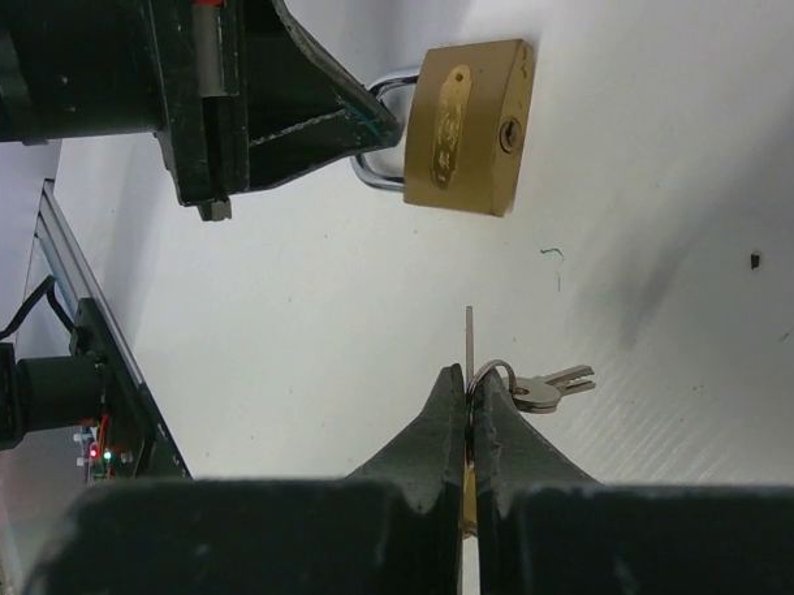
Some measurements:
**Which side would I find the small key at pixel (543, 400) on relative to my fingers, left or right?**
Right

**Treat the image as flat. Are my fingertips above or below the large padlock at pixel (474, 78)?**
Below

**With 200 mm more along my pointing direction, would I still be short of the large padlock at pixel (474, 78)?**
No

